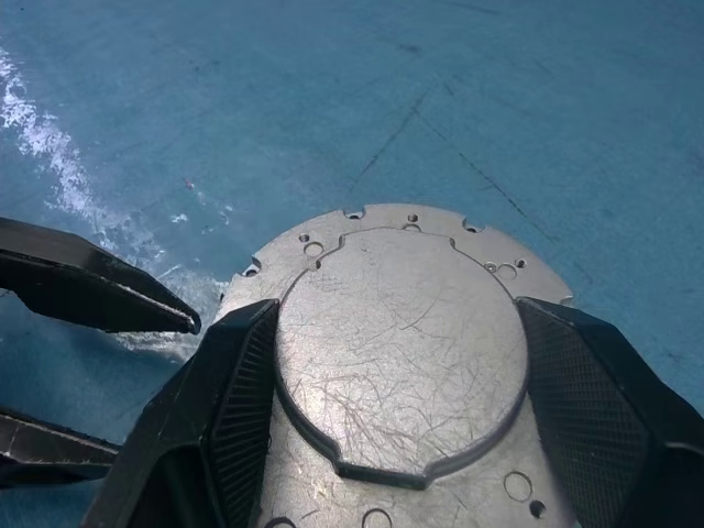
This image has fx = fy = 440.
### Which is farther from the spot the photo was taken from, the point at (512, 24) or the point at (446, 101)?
the point at (512, 24)

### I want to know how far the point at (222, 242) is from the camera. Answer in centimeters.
15.0cm

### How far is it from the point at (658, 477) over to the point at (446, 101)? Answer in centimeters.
17.1cm

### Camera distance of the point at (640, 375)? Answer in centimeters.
6.8cm

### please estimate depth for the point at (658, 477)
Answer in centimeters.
6.0cm

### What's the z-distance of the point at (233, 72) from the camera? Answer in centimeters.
20.7cm

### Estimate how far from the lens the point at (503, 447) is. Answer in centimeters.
8.6cm

